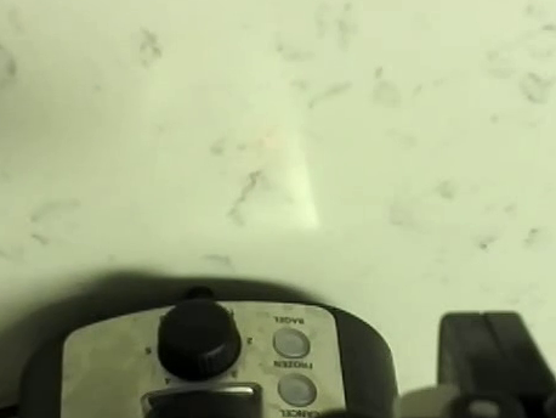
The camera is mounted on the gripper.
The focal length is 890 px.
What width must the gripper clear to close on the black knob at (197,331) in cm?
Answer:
2.8 cm
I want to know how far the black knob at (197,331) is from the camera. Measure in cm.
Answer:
30.9 cm
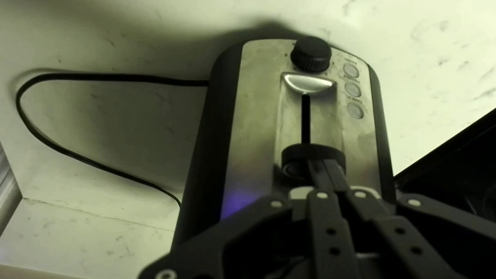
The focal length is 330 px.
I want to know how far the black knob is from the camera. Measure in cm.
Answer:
23.5 cm
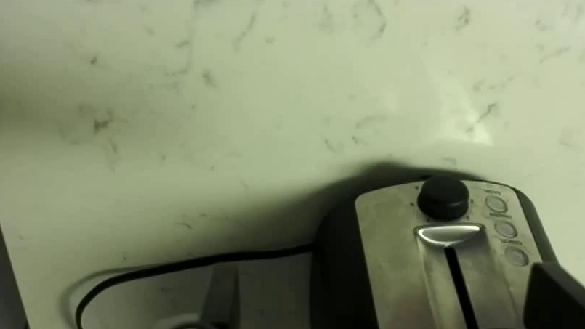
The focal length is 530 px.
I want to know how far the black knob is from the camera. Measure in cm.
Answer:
31.3 cm
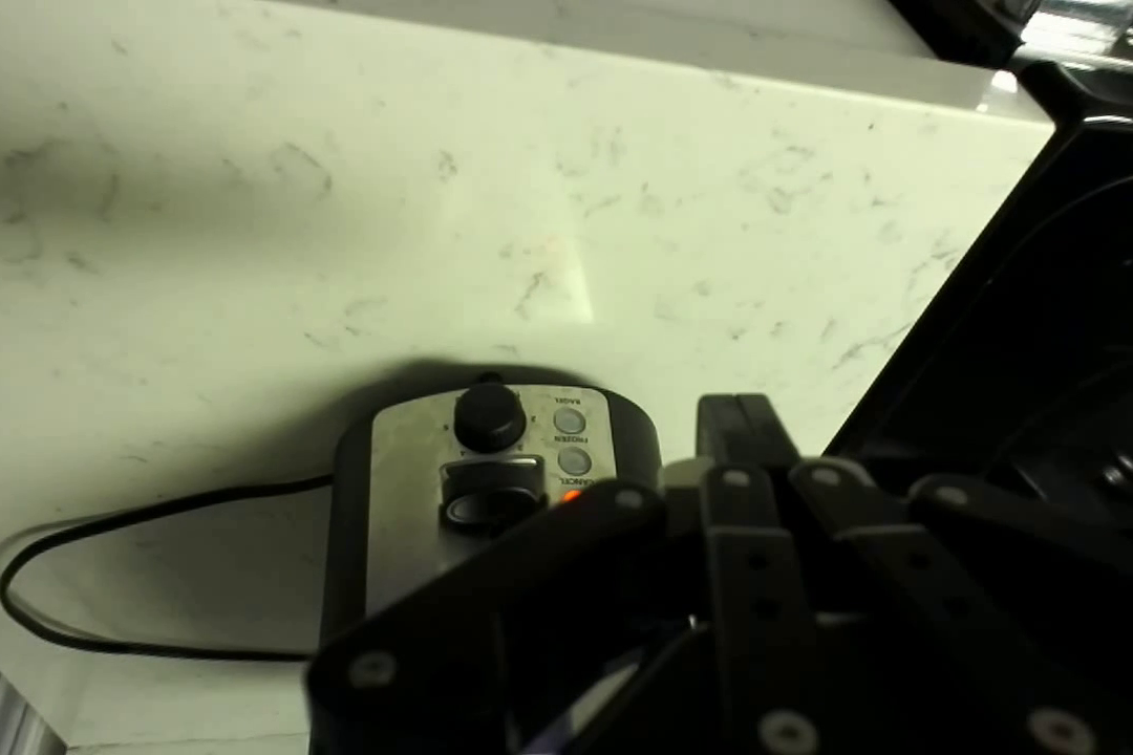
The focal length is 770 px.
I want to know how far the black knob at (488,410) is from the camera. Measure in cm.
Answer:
30.9 cm
